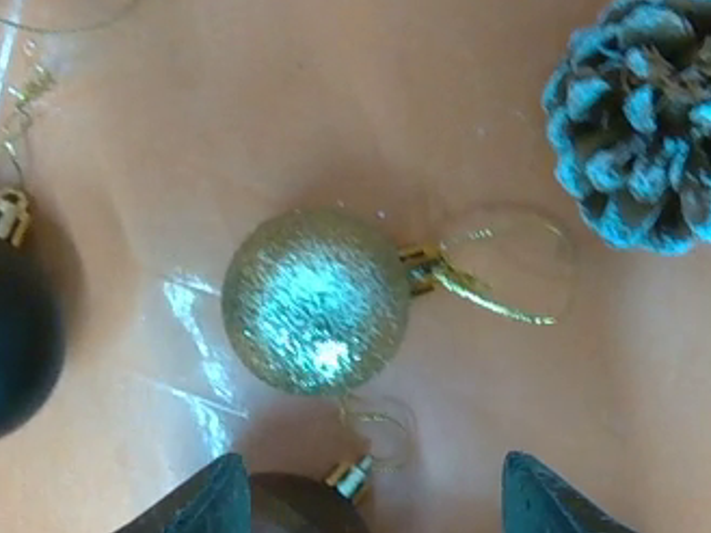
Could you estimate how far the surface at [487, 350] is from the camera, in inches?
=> 7.7 inches
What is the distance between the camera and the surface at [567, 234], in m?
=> 0.183 metres
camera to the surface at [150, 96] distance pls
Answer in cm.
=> 19.1 centimetres
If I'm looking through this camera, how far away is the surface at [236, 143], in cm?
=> 19.1 centimetres
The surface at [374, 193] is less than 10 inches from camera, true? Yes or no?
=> Yes
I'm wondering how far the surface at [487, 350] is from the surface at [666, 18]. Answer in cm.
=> 8.3 centimetres
